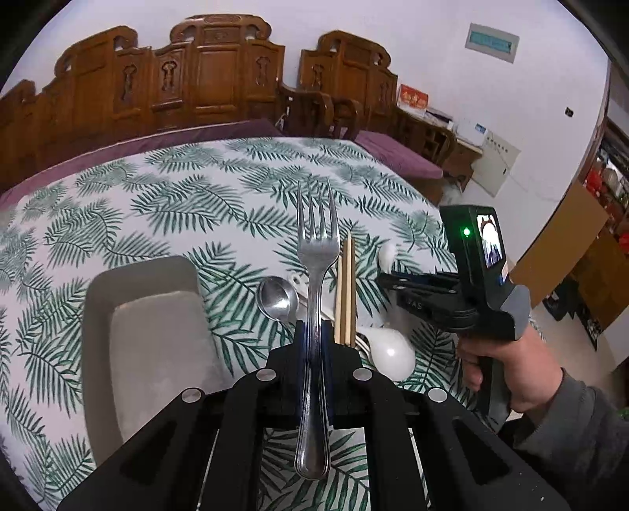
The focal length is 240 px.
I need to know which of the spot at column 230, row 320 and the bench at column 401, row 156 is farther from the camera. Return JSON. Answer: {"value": "bench at column 401, row 156"}
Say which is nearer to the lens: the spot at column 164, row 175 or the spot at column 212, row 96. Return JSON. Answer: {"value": "spot at column 164, row 175"}
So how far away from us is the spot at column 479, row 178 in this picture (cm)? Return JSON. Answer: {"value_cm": 142.5}
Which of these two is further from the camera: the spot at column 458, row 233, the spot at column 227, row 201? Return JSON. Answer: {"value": "spot at column 227, row 201"}
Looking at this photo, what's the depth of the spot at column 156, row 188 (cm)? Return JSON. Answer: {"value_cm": 36.4}
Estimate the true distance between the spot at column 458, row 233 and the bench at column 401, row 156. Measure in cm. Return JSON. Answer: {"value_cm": 104.5}
